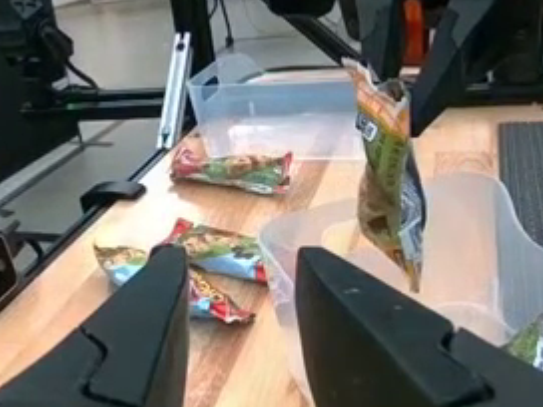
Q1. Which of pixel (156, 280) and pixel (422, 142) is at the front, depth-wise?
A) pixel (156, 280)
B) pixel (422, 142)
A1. A

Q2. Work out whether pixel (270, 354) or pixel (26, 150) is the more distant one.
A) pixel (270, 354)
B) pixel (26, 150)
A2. B

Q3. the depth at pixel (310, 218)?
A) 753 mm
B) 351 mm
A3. B

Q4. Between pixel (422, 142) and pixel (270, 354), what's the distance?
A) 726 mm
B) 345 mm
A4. B

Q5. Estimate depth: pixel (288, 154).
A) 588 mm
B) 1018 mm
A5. A

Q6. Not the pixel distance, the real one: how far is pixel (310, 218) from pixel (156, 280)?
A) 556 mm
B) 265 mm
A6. B

